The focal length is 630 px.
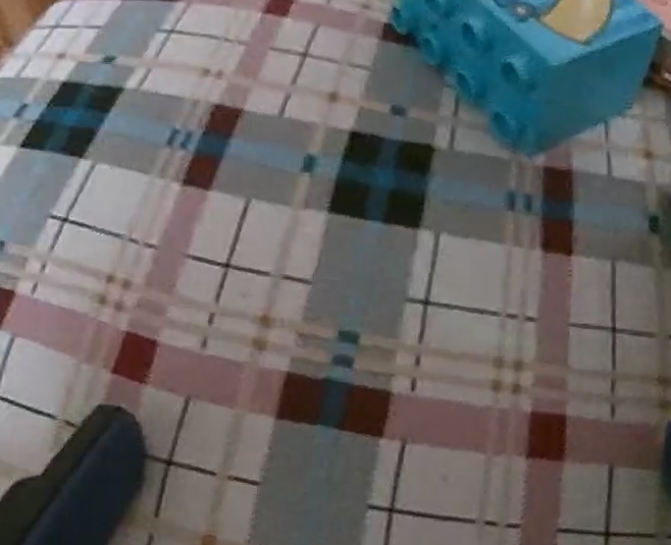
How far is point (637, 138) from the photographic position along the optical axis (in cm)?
14.5

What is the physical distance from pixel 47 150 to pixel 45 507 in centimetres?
9.6

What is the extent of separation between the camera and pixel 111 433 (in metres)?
0.097

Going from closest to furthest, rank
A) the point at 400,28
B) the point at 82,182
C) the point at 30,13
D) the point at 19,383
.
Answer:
the point at 19,383 → the point at 82,182 → the point at 400,28 → the point at 30,13

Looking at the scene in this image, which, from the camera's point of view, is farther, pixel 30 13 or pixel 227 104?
pixel 30 13

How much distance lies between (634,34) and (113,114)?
0.423 feet

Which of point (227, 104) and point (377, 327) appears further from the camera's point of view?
point (227, 104)

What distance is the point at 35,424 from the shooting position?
111 mm

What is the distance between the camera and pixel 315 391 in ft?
0.383

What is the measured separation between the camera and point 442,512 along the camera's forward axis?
0.105 m

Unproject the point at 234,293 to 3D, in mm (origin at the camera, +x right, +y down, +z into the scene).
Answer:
(-21, 4, 127)

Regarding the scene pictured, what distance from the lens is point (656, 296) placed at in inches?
4.85

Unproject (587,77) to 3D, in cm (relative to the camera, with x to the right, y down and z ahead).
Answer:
(5.7, -4.4, 12.8)

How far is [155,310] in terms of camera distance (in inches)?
4.90

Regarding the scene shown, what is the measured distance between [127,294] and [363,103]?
0.242 feet

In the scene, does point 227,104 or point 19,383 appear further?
point 227,104

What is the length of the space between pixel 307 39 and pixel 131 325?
0.300 feet

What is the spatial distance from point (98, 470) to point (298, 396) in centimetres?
4.1

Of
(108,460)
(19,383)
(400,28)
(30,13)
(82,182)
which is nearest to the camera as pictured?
(108,460)

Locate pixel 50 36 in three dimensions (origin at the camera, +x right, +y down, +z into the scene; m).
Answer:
(-0.089, -0.070, 0.168)

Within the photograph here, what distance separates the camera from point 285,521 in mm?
104

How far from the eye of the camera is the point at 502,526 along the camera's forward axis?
103 millimetres
